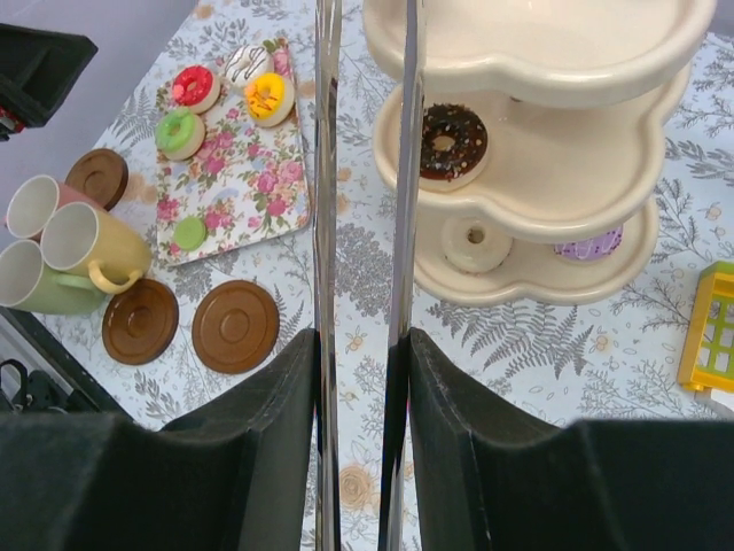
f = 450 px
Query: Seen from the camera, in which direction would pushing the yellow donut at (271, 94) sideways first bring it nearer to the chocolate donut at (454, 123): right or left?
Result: right
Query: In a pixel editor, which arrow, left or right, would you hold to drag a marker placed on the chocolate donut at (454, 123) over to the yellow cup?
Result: left
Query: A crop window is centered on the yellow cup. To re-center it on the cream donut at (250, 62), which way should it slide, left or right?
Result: right
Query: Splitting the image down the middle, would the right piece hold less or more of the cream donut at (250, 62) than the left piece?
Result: less
